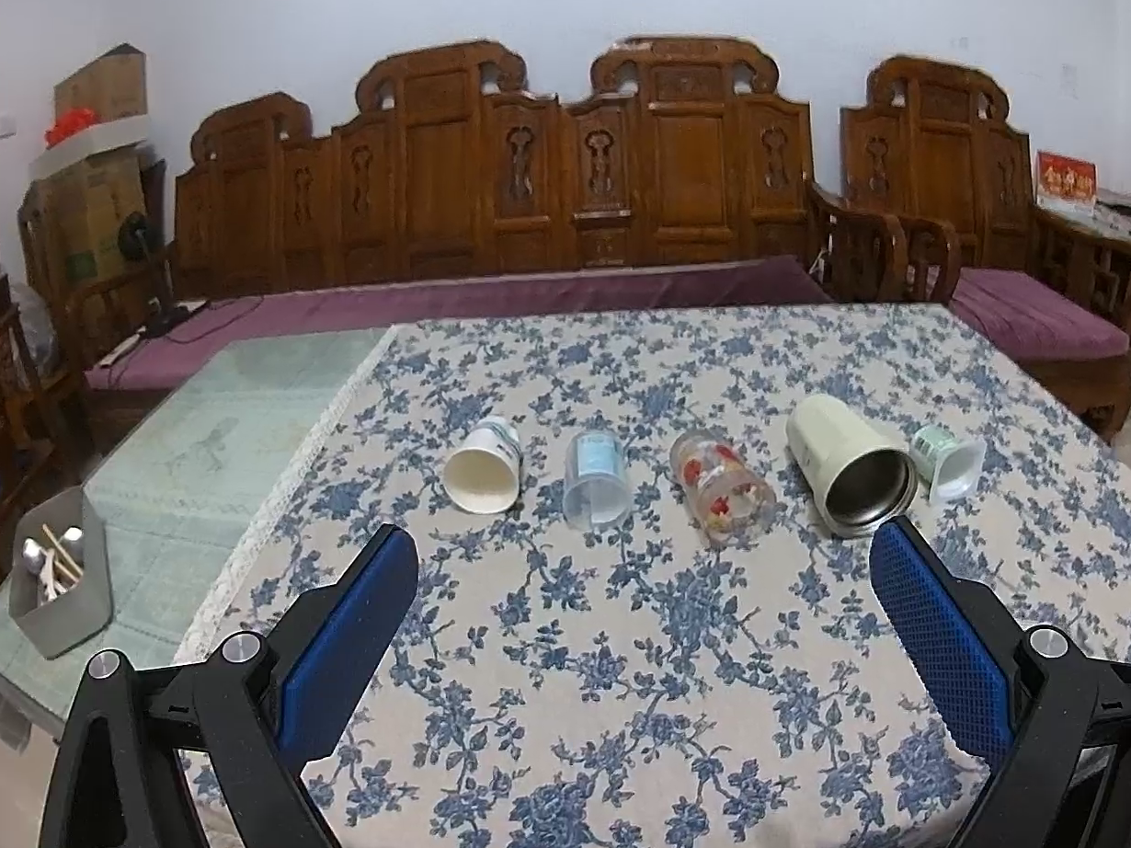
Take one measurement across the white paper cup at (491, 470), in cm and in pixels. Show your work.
True size ≈ 6.8 cm
Edge pixels: (461, 444), (518, 494)
Apparent size = √((518 − 461)² + (494 − 444)²) = 76 px
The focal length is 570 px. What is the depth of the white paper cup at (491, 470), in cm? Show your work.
Distance from the camera = focal length × true size / apparent size = 570 × 6.8 / 76 = 51.0 cm
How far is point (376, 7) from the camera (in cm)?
130.8
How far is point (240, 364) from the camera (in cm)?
80.0
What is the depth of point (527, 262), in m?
1.535
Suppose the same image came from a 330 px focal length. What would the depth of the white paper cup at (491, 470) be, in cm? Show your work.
Distance from the camera = focal length × true size / apparent size = 330 × 6.8 / 76 = 29.5 cm
